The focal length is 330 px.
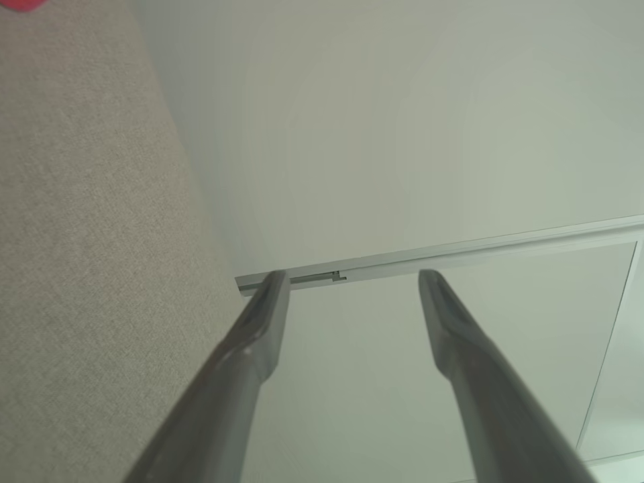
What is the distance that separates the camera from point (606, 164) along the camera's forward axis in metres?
0.65

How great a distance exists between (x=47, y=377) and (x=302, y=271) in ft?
2.07

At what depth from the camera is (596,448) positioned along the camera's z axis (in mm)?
1080

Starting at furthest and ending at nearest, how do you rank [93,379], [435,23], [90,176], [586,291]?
[586,291], [435,23], [90,176], [93,379]

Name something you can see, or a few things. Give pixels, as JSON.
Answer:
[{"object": "garment", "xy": [21, 3]}]

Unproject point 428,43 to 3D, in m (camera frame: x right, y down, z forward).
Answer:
(0.192, -0.356, 0.577)

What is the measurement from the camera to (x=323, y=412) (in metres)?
1.00

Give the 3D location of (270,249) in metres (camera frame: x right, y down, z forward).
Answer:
(-0.114, 0.018, 0.768)

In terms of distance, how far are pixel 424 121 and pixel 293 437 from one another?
1.00 metres

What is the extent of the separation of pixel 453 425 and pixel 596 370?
1.602ft

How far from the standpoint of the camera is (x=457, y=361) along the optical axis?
2.82 inches

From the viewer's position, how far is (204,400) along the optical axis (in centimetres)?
6.7

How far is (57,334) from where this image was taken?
184mm

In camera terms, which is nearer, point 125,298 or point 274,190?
point 125,298

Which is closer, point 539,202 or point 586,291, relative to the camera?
point 539,202

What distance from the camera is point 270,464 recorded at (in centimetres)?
45.3

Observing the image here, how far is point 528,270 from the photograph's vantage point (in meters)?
0.77

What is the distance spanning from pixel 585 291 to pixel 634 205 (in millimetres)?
246
